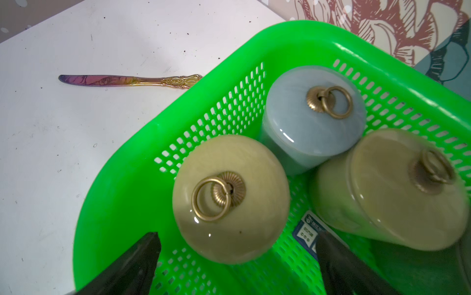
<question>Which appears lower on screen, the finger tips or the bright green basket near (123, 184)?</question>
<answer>the finger tips</answer>
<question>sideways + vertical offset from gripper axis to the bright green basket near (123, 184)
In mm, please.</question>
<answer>left 79 / up 15</answer>
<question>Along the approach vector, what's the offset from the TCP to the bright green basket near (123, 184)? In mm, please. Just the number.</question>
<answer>27</answer>
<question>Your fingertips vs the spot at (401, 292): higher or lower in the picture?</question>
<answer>higher</answer>
